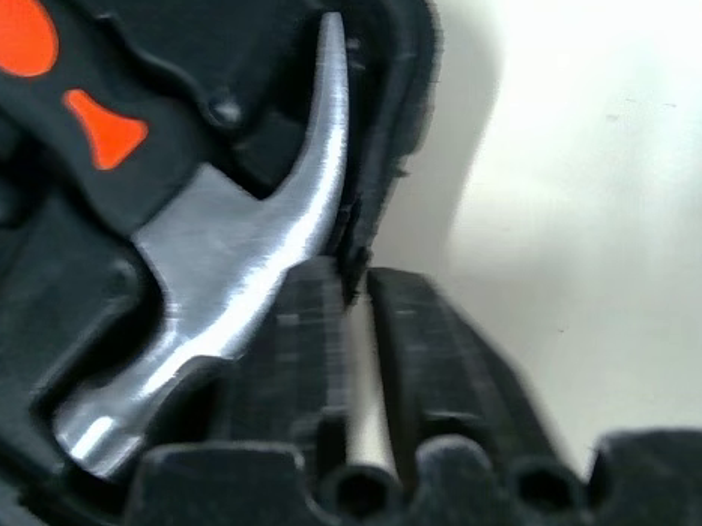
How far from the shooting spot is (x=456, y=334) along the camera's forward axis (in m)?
0.08

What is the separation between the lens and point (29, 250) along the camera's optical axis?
0.13 meters

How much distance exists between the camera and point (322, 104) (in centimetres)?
12.5

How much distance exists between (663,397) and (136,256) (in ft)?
0.40

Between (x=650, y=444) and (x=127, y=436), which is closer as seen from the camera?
(x=650, y=444)

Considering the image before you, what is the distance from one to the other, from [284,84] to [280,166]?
20 millimetres

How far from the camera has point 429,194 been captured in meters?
0.15

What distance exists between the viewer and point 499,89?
15.4cm

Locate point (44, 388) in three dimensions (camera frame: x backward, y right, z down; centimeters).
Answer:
(-12.5, -6.7, 2.7)

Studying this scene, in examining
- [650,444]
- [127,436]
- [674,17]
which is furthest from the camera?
[674,17]

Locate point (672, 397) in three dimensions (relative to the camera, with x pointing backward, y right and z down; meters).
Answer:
(-0.135, 0.071, 0.030)

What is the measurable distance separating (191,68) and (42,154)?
0.04 meters

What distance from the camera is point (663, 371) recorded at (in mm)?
137

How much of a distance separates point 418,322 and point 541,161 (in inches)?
3.12

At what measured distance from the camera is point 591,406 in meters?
0.14

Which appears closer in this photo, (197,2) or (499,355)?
(499,355)

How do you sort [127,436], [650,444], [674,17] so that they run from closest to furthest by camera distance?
[650,444] → [127,436] → [674,17]

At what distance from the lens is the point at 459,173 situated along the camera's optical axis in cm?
15.2

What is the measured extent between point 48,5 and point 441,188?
10.9cm

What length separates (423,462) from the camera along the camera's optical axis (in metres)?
0.06

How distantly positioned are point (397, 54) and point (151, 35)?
6.1 centimetres

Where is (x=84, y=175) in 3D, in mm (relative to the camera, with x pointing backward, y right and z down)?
(-133, -61, -20)
